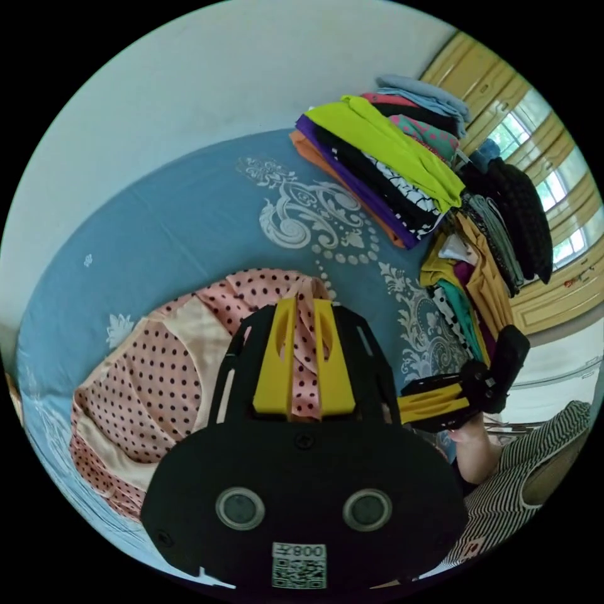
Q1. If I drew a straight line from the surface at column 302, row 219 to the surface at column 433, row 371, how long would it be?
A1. Approx. 468mm

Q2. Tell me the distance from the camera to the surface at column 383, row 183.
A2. Approx. 330mm

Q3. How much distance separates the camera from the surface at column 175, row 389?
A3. Approx. 210mm

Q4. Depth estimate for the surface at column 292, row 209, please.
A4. Approx. 360mm

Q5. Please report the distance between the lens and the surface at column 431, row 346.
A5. Approx. 366mm

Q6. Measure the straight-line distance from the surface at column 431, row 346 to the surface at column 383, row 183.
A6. Approx. 410mm

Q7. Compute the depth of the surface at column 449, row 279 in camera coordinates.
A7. Approx. 357mm

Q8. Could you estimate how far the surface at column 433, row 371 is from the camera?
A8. Approx. 345mm

